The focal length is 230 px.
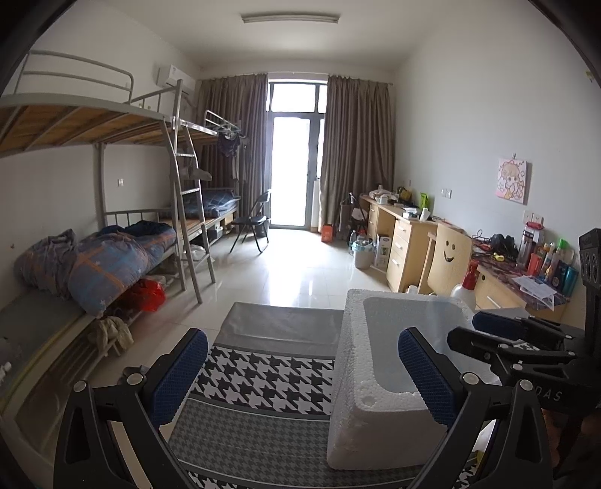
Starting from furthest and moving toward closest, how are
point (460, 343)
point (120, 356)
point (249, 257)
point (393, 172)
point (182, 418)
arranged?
point (393, 172) → point (249, 257) → point (120, 356) → point (182, 418) → point (460, 343)

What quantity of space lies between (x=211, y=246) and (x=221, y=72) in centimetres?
301.9

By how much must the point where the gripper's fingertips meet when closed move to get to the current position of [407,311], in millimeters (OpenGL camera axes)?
(135, -28, -141)

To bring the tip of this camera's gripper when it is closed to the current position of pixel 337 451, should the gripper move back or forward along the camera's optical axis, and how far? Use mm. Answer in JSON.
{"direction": "forward", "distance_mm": 38}

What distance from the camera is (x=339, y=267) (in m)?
2.64

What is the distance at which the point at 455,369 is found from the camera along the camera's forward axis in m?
0.07

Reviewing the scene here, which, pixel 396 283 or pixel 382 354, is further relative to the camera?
pixel 396 283

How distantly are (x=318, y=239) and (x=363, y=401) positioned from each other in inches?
134.53

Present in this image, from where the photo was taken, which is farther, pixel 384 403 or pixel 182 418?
pixel 182 418

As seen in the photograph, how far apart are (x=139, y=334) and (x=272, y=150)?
3285 mm

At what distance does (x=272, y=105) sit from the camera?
3.21 meters

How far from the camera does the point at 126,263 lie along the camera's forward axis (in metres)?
0.93

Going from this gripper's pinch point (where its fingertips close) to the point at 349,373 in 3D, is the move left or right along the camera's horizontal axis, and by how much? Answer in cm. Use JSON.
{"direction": "right", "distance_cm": 4.1}

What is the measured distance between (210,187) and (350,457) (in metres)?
3.98

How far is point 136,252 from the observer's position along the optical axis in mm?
1032

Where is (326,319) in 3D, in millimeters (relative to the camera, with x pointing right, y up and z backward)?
(53, -124, -494)

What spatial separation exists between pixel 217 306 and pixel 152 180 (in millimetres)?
2047

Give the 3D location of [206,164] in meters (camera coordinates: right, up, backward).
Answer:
(-1.595, 1.629, -3.383)

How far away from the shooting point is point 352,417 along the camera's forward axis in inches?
5.55

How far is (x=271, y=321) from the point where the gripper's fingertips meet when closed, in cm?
36.4

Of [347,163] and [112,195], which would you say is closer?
[112,195]

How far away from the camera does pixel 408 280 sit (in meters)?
1.89

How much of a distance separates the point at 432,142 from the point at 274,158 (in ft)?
8.04

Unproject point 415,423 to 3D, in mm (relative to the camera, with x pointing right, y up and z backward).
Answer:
(89, -127, -133)

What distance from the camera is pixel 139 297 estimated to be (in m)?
1.39

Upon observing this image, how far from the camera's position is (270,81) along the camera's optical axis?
3.01 meters

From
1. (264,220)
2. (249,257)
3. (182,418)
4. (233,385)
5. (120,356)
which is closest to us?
(182,418)
